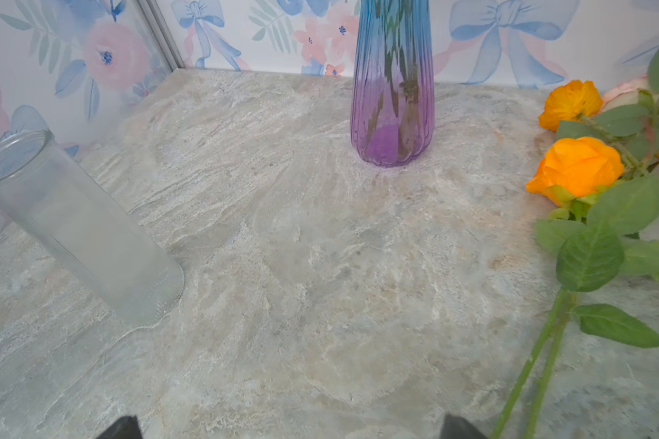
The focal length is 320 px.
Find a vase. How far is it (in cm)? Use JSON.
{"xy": [392, 115], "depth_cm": 36.8}
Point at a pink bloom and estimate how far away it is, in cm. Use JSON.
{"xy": [116, 56], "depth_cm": 69.4}
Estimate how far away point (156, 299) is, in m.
0.368
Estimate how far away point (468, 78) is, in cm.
50.3
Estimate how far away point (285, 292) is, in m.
0.358
